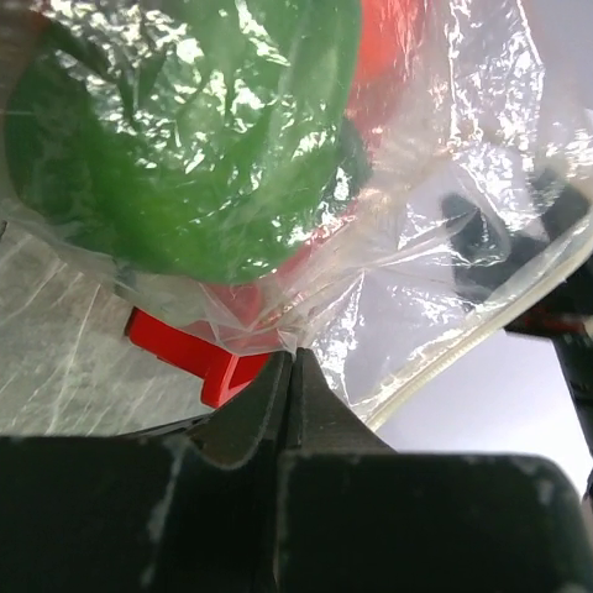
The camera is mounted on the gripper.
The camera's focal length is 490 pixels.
| tool tip to the green fruit seen at (182, 136) along axis | 6mm |
| the green fruit seen at (182, 136) offset from gripper (L/R) | left by 21mm |
